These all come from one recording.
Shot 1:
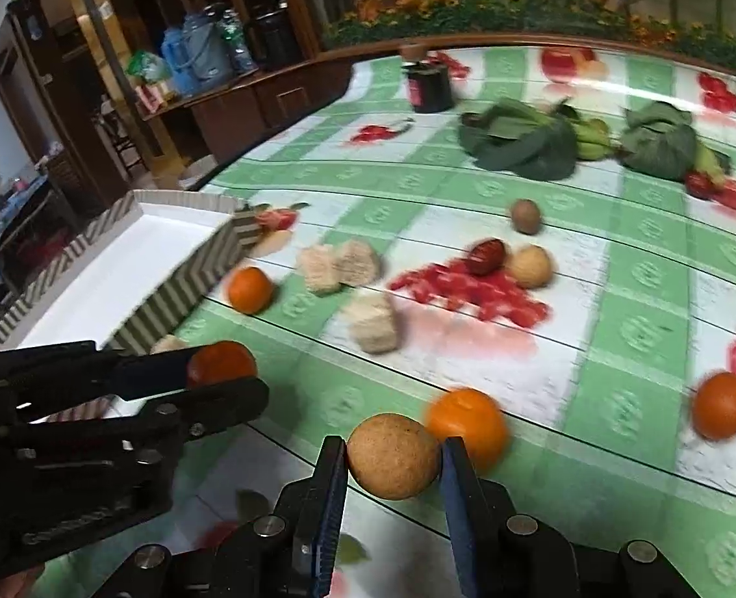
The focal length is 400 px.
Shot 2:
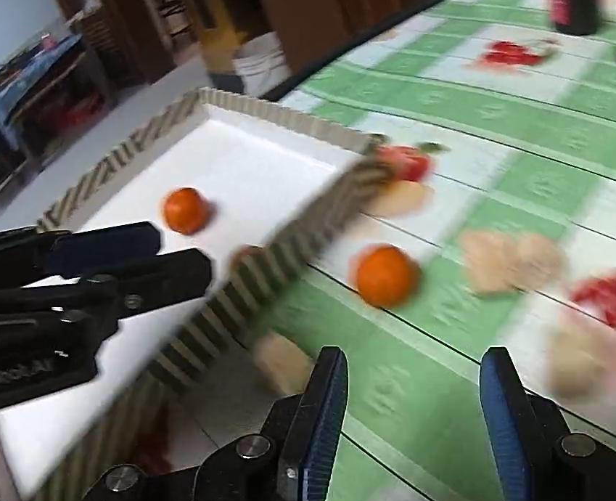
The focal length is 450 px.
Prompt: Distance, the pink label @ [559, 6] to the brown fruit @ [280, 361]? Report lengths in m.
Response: 0.401

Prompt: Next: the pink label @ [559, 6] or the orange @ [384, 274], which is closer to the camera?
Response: orange

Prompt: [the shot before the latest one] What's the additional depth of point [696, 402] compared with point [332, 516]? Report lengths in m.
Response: 0.039

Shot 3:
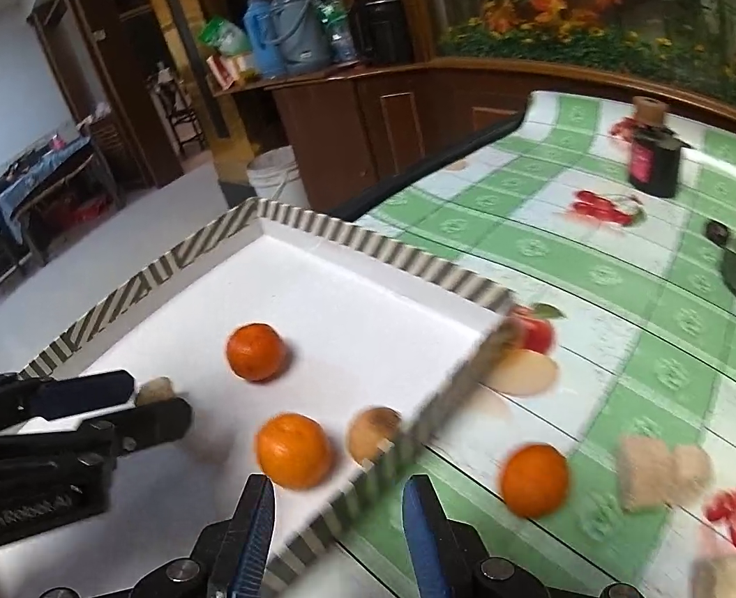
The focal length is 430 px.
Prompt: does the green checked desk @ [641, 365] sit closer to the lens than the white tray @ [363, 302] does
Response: Yep.

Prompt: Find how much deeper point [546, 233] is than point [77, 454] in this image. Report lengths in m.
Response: 0.207

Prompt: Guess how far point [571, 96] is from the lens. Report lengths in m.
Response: 0.462

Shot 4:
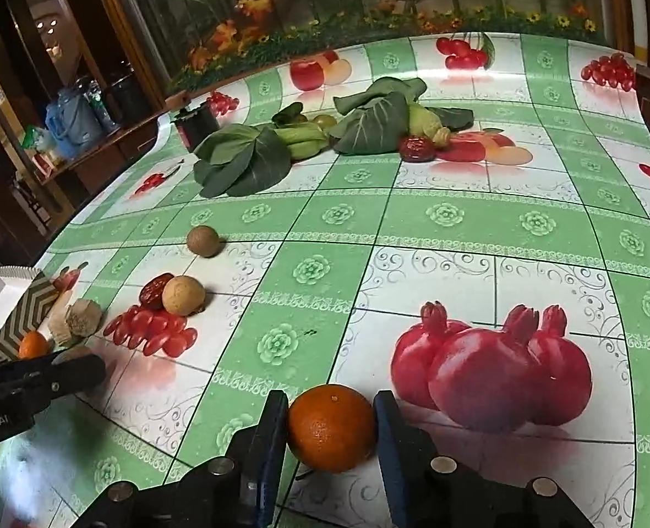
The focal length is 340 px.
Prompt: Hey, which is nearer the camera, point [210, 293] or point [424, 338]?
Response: point [424, 338]

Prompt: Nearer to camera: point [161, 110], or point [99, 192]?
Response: point [99, 192]

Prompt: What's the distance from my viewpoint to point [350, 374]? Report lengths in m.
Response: 0.136

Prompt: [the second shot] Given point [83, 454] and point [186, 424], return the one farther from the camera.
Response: point [186, 424]

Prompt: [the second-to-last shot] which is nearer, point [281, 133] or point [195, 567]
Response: point [195, 567]

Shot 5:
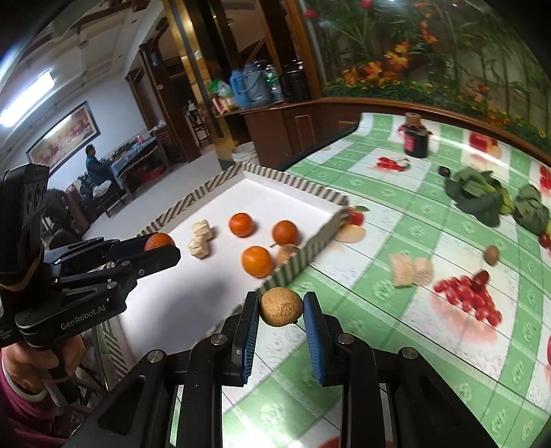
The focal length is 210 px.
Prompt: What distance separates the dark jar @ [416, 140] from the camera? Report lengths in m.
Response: 0.319

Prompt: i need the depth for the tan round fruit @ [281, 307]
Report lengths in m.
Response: 0.109

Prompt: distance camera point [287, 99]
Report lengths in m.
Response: 1.210

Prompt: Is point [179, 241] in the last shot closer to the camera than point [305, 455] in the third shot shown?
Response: Nope.

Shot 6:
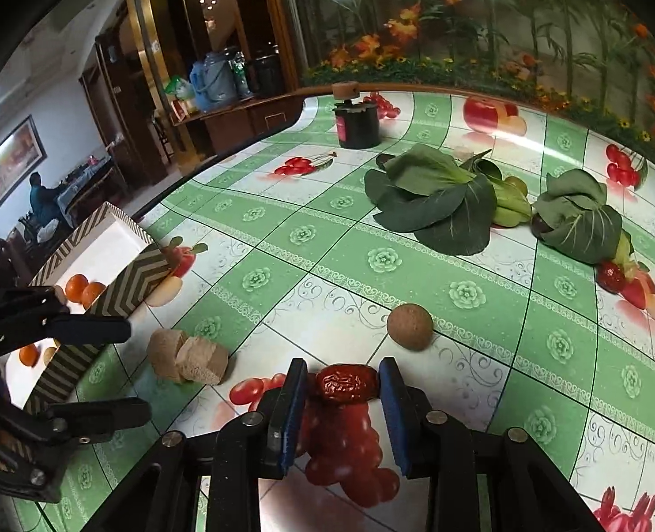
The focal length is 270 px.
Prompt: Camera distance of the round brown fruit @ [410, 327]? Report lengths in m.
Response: 0.118

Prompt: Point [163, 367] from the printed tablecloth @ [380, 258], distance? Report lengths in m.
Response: 0.150

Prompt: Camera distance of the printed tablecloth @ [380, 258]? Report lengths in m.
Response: 0.177

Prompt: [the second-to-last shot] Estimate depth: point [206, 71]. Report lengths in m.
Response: 1.373

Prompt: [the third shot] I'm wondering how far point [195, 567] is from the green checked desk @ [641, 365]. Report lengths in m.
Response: 0.230

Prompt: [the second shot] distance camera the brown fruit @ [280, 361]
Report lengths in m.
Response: 0.189

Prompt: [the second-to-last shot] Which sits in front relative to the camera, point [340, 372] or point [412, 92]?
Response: point [340, 372]

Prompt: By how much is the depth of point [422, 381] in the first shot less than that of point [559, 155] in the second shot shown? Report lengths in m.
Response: 0.056

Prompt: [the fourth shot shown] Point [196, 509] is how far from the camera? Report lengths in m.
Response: 0.054

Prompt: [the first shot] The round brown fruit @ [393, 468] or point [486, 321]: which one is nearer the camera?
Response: round brown fruit @ [393, 468]

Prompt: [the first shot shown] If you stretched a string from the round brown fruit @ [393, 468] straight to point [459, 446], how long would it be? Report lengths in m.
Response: 0.020

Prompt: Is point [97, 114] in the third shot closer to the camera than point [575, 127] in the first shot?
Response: Nope.

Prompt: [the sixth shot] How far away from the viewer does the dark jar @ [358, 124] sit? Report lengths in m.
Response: 0.307

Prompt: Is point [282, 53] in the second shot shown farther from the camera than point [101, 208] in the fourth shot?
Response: Yep.

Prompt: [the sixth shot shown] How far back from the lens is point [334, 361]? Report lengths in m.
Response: 0.131

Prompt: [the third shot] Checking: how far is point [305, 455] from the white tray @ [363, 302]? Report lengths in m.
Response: 0.122

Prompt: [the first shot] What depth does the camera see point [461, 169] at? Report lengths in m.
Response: 0.325

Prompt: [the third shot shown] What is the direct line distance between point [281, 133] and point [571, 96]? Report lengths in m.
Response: 1.740

